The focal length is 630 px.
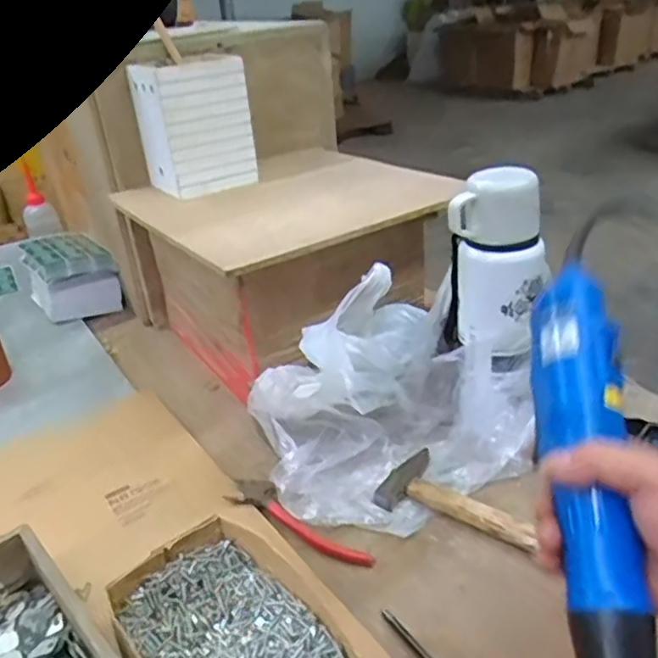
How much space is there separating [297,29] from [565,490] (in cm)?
72.3

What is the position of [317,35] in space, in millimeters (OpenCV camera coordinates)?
(-16, -401, 867)

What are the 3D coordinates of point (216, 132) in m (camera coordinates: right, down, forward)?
(-0.129, -0.226, 0.731)

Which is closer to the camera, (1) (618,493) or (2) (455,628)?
(1) (618,493)

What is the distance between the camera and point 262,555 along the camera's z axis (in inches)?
18.22

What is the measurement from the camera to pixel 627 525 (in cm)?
30.5

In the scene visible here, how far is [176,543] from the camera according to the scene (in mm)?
463

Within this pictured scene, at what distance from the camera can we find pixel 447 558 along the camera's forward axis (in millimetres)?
508

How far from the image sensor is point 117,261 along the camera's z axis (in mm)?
926

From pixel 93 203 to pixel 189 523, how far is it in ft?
1.938

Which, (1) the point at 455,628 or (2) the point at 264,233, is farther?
(2) the point at 264,233

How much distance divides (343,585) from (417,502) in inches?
4.05

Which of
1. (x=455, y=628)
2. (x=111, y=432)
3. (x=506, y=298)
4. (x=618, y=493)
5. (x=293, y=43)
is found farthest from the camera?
(x=293, y=43)

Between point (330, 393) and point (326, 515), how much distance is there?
0.337 feet

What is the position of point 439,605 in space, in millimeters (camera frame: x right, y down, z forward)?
(82, 205, 470)

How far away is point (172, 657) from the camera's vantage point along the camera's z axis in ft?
1.378

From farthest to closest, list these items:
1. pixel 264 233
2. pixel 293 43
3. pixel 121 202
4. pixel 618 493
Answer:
pixel 293 43 > pixel 121 202 > pixel 264 233 > pixel 618 493

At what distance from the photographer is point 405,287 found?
70.3 centimetres

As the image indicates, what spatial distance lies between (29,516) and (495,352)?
1.463 feet

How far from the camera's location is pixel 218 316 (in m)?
0.676

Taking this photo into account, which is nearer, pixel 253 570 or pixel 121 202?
pixel 253 570

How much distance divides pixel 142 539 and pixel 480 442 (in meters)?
0.316

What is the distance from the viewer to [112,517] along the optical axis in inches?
22.24
